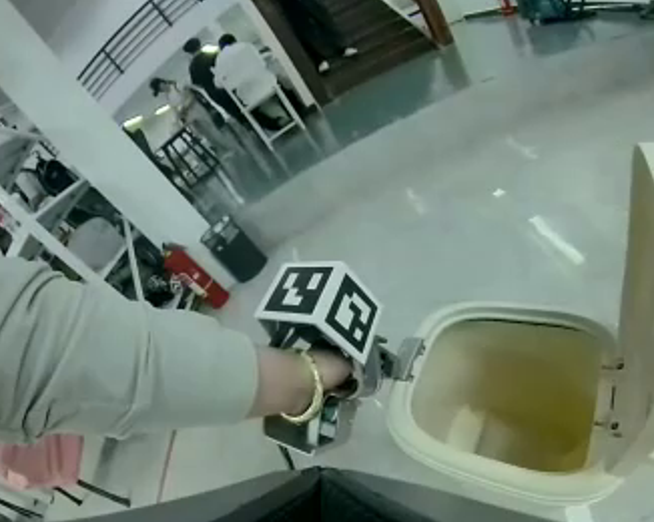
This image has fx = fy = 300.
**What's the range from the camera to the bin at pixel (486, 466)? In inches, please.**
That's 8.6 inches.

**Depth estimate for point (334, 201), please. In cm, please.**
I'd say 169.4 centimetres.

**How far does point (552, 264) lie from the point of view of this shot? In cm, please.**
Looks like 77.9 centimetres.

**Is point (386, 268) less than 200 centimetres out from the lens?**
yes

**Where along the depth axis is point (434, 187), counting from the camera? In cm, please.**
It's about 139.1 centimetres away.

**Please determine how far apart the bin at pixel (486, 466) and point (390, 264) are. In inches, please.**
Roughly 37.6 inches.

